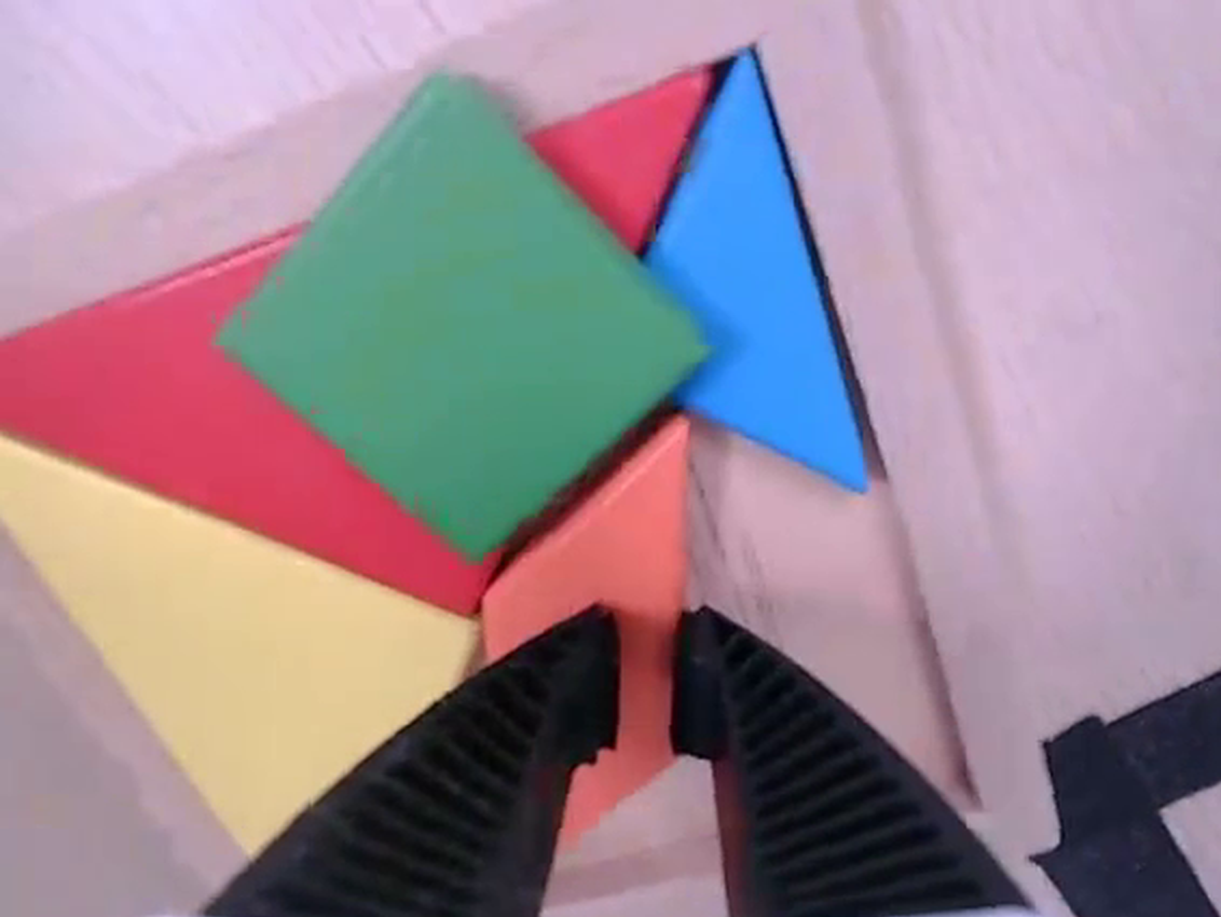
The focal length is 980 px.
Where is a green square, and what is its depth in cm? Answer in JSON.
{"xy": [458, 344], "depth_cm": 10.5}
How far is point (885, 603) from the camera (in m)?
0.13
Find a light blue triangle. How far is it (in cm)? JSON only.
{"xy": [756, 324], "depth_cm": 10.8}
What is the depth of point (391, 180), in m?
0.10
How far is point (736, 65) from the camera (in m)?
0.10
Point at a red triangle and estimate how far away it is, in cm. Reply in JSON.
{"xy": [175, 421], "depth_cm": 11.6}
